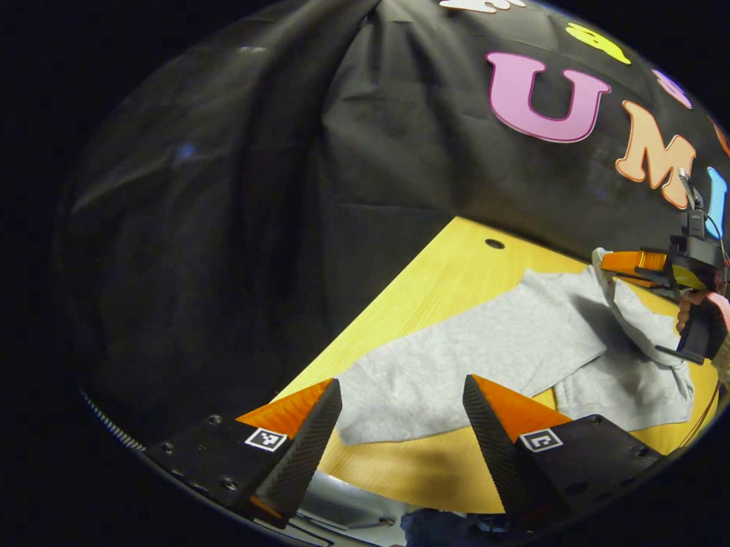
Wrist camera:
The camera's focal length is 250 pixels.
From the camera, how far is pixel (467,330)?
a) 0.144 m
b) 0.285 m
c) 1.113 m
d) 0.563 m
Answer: b) 0.285 m
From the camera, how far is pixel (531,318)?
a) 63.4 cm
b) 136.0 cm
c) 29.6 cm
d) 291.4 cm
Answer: c) 29.6 cm
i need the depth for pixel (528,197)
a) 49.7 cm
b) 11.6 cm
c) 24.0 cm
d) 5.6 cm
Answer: a) 49.7 cm
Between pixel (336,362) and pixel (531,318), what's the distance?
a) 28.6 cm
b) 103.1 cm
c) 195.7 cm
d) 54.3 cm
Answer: a) 28.6 cm
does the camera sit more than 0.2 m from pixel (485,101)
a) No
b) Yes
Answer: b) Yes
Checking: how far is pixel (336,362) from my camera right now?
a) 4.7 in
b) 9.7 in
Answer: b) 9.7 in
